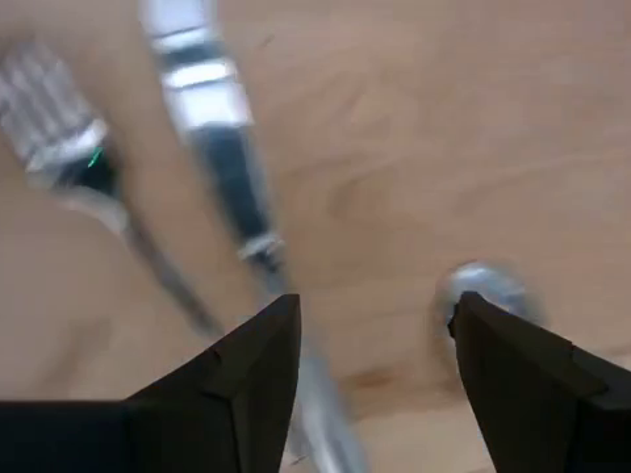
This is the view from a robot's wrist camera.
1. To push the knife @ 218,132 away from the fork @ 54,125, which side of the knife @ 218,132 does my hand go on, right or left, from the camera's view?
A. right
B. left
B
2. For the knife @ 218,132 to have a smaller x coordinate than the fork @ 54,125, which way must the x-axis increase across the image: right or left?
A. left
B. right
A
